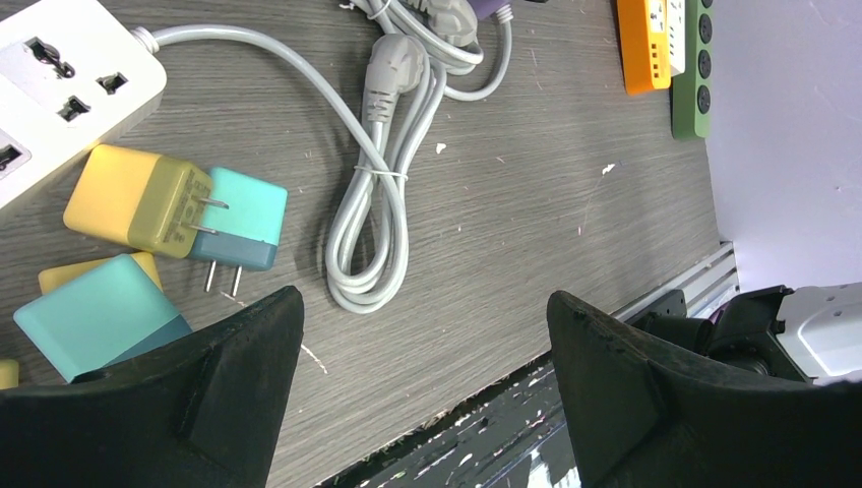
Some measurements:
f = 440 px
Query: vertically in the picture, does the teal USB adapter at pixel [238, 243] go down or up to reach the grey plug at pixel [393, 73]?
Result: up
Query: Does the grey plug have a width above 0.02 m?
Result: Yes
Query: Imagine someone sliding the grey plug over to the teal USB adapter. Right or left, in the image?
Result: left
